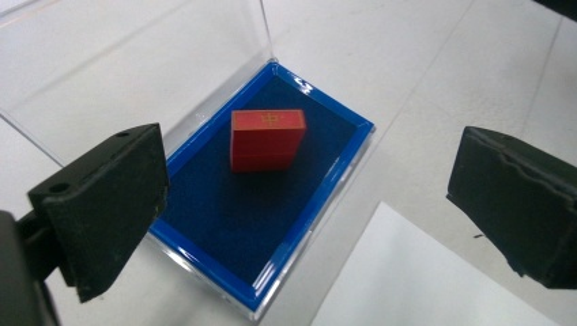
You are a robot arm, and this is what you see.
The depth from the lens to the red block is 137 millimeters.
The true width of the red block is 33 millimeters.
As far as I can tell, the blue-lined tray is 147 millimeters from the camera.
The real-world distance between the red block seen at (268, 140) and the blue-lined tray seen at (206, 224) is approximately 53 millimeters.
